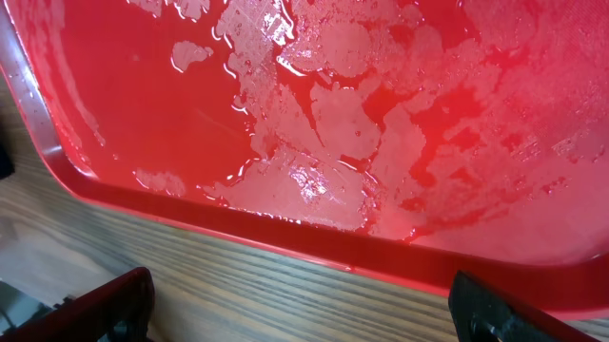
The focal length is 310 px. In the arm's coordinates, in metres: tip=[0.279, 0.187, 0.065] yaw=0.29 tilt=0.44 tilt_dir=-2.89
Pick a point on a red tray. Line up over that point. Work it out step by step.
Red tray: at (366, 136)
Going straight down, the gripper lands at: (365, 185)
Offset right in the image ~ -0.001 m
Offset up in the image ~ 0.027 m
Image right, in the arm's axes = (cos(yaw), sin(yaw)) = (cos(0.29), sin(0.29)) = (0.958, 0.286)
Image up, in the arm's axes = (-sin(yaw), cos(yaw)) = (-0.286, 0.958)
Move = offset right * image right + offset up * image up = -0.001 * (0.958, 0.286) + 0.027 * (-0.286, 0.958) = (-0.009, 0.026) m
New position = tip + move = (0.279, 0.187) + (-0.009, 0.026) = (0.270, 0.213) m
Distance to move = sqrt((-0.009)**2 + 0.026**2) = 0.028 m
Lined up before the move (within 0.02 m)? 0.028 >= 0.02, so no
